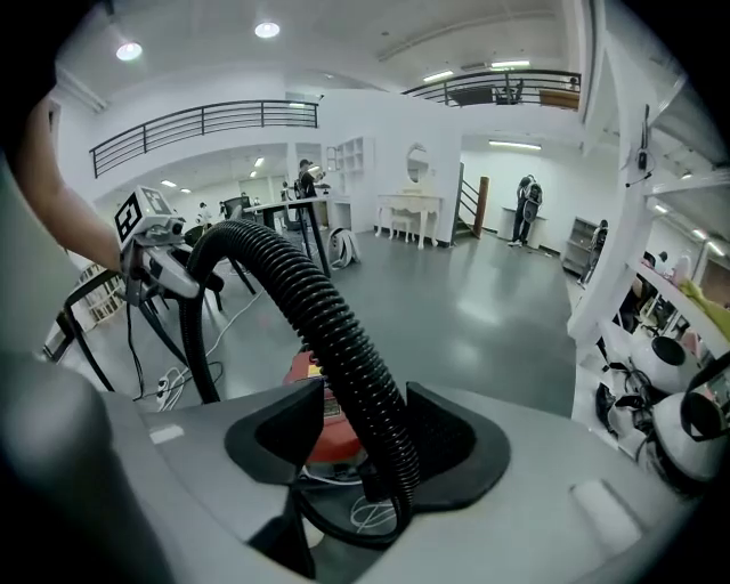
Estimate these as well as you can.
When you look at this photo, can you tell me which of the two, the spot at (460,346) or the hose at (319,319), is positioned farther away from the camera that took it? the spot at (460,346)
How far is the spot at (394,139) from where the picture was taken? 2.31 m
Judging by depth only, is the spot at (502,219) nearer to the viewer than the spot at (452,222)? no
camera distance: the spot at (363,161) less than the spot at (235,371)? no
